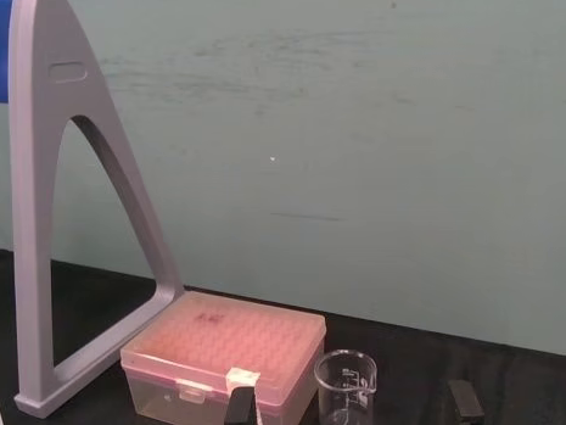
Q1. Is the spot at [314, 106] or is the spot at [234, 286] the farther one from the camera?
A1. the spot at [234, 286]

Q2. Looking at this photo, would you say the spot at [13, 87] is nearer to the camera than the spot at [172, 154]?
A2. yes

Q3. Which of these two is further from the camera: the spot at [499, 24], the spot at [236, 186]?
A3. the spot at [236, 186]

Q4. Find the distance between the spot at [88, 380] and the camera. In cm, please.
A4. 36.6 cm

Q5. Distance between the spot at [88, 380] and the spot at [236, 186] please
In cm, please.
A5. 43.9 cm

